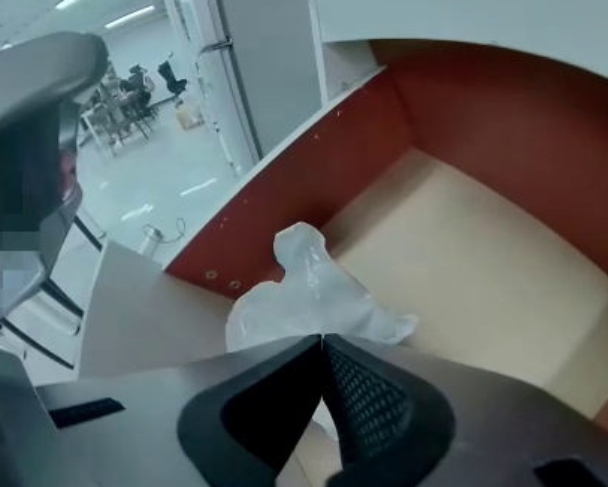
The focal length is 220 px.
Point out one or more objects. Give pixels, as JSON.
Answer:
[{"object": "open drawer", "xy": [496, 260]}]

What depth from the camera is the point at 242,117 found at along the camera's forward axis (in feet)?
1.519

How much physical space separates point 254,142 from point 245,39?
231 mm

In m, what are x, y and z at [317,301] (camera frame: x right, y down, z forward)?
(0.008, 0.034, 0.132)

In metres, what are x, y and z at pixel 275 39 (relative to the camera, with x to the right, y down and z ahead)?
(-0.070, -0.428, 0.372)

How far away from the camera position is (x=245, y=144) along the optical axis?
50.1 centimetres

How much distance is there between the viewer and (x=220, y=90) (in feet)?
1.337

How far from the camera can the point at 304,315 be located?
13.2cm

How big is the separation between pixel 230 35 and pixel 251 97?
140 mm

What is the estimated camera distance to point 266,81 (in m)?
0.428

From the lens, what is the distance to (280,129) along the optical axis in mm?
514

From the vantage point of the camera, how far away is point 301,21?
0.360m

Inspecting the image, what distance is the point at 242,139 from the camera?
0.491 m
